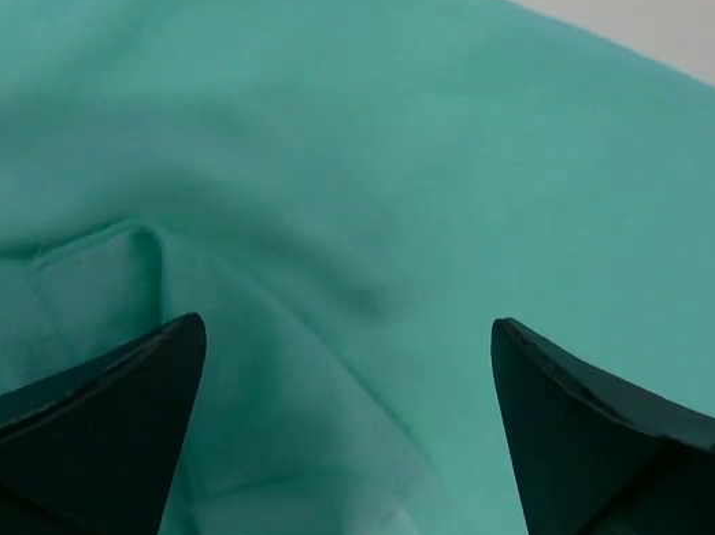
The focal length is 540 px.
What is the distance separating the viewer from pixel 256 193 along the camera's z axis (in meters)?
0.166

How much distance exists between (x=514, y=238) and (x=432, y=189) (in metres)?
0.047

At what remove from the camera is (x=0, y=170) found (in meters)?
0.136

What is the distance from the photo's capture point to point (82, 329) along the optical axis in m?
0.149

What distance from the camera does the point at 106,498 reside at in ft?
0.311

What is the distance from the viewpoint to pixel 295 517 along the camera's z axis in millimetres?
187

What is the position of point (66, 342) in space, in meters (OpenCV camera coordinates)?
(-0.080, 0.021, 0.148)

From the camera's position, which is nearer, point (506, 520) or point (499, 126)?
point (499, 126)

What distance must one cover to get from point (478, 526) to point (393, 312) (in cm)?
10.9

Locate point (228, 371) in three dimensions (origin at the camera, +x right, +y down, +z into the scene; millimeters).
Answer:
(-41, 33, 170)

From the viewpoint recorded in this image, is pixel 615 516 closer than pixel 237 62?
Yes

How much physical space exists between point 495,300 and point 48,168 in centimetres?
16.3

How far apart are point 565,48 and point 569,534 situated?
0.196 metres

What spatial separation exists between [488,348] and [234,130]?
131mm

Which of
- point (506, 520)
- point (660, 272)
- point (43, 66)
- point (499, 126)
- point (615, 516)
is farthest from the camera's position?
point (660, 272)

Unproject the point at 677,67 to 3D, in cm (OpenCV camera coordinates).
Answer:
(15.8, -9.9, 25.9)

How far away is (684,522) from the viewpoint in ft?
0.191

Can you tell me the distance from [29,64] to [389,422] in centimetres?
15.8

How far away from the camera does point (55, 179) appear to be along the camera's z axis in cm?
14.1

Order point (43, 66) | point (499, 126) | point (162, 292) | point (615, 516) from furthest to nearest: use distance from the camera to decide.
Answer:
point (499, 126) > point (162, 292) > point (43, 66) > point (615, 516)

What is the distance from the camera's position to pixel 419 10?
0.187 metres

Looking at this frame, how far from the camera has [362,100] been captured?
180 mm

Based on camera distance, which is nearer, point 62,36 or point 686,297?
point 62,36
